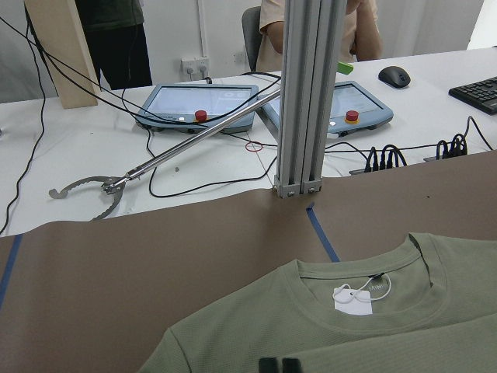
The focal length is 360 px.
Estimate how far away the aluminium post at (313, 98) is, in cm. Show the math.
Physical size ≈ 6.6 cm
Opposite edges: (281, 96), (332, 100)
Apparent size = √((332 - 281)² + (100 - 96)²) = 51 px
Distance from the camera = focal length · physical size / apparent size = 360 · 6.6 / 51 = 46.6 cm
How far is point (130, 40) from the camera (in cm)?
130.1
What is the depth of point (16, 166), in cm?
79.2
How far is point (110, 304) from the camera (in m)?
0.406
